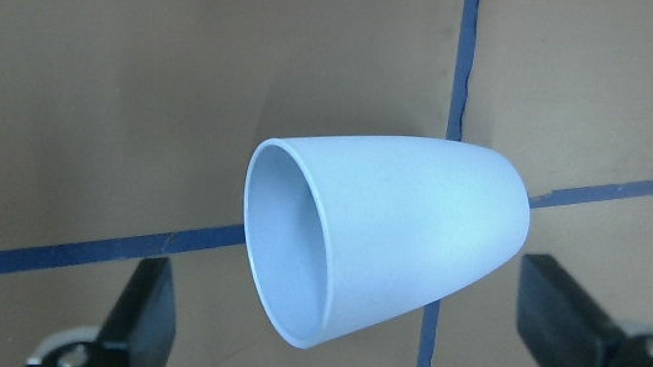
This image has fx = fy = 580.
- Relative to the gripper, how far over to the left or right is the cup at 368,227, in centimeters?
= right by 1.0
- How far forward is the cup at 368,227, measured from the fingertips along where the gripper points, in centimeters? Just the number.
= 3.6
